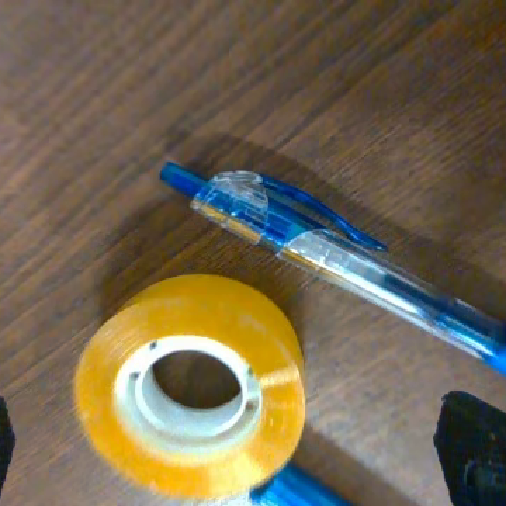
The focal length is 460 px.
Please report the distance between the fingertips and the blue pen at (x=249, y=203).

roughly 47 mm

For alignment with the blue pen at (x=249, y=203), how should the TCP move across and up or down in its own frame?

5 mm to the right, 36 mm up

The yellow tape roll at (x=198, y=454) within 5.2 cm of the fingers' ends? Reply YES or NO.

YES

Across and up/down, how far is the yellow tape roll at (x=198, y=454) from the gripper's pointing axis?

7 mm to the left, 22 mm down

